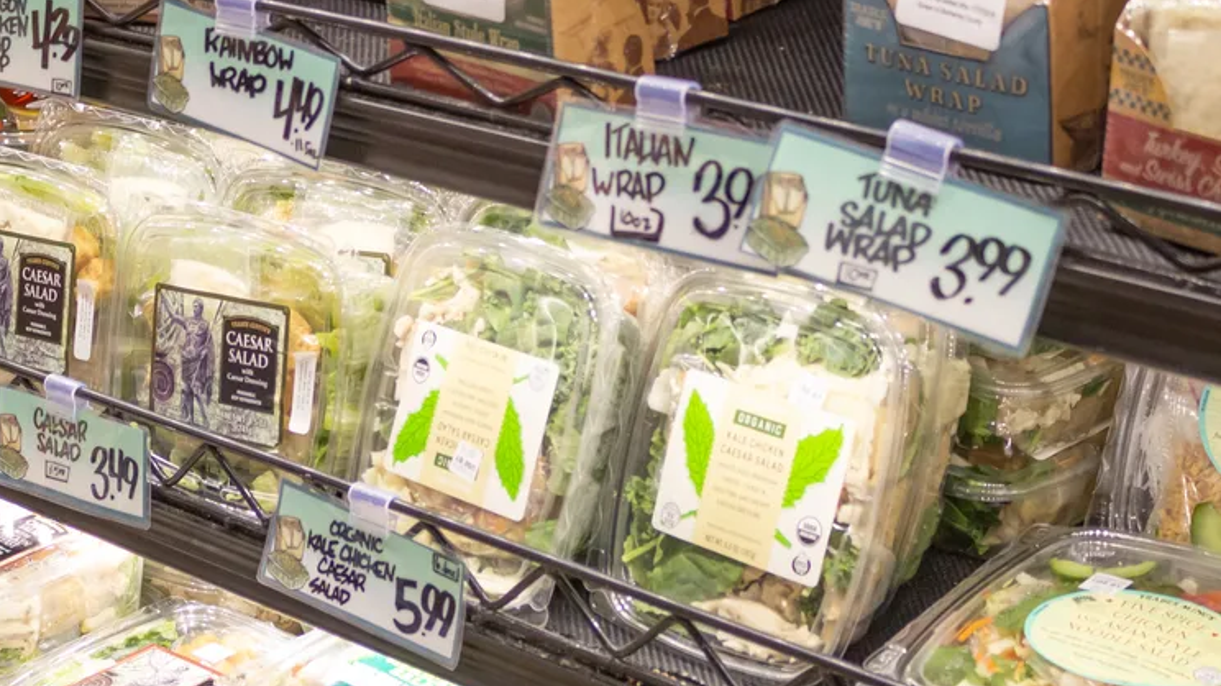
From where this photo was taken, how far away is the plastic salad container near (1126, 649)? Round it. 137 cm.
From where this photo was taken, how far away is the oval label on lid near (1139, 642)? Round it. 138 cm.
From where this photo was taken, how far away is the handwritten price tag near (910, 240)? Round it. 121 cm.
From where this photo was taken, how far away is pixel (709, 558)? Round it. 146 cm.
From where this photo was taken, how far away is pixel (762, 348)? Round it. 146 cm.
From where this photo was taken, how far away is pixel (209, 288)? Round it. 168 cm.
